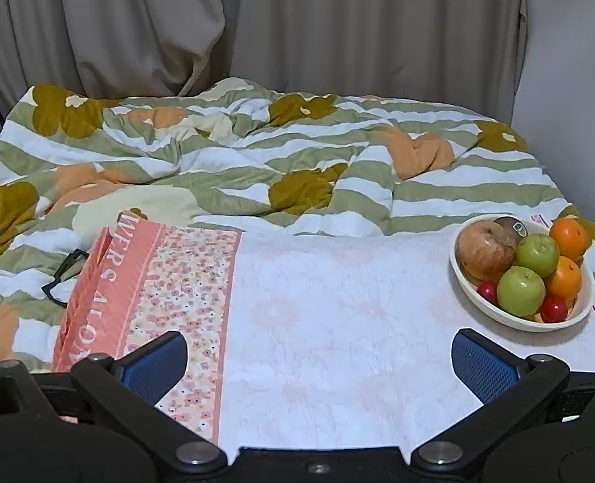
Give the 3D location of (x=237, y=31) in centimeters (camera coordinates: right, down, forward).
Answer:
(-22.1, -74.1, 131.6)

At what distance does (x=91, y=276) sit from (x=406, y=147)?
0.830m

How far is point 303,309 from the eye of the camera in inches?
17.48

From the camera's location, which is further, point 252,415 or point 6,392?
point 252,415

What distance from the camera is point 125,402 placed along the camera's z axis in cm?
7.7

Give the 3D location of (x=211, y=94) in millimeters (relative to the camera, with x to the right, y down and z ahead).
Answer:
(-300, -505, 1336)

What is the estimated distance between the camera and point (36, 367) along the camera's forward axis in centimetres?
58.3

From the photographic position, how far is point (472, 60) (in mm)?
1412

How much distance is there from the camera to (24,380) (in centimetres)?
7.8

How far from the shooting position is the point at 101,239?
49.0 cm

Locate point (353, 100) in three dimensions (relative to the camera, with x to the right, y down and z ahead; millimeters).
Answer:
(191, -487, 1355)

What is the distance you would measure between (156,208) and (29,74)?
3.442ft

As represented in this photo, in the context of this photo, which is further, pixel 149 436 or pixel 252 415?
pixel 252 415

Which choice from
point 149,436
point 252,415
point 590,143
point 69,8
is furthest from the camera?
point 69,8

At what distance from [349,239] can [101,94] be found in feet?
4.115

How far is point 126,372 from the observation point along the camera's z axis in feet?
0.336

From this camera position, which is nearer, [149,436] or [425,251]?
[149,436]

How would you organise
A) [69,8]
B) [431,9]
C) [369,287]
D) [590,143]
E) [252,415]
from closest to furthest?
1. [252,415]
2. [369,287]
3. [590,143]
4. [69,8]
5. [431,9]

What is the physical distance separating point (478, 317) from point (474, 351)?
1.127 feet

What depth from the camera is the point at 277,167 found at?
40.71 inches

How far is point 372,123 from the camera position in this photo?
1149 mm

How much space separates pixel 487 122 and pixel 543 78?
28.2cm

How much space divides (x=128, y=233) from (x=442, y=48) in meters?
1.395
